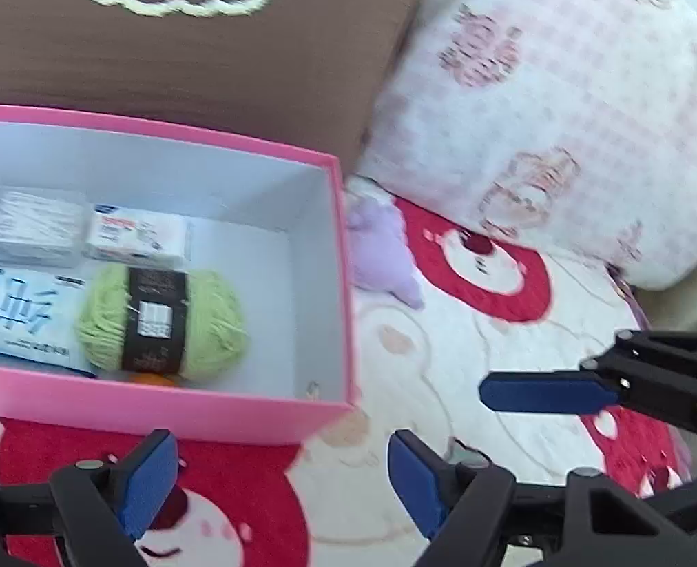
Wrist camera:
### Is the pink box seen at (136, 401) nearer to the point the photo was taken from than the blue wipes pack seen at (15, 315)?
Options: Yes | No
Yes

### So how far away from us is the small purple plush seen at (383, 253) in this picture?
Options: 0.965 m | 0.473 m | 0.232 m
0.473 m

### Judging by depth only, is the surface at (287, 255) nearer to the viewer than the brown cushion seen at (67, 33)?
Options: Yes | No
No

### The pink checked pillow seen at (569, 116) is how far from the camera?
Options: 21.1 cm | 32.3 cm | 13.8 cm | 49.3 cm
49.3 cm

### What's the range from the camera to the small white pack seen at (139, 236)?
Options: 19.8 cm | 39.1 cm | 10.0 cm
39.1 cm

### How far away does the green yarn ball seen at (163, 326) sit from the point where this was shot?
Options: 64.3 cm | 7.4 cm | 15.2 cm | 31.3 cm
31.3 cm

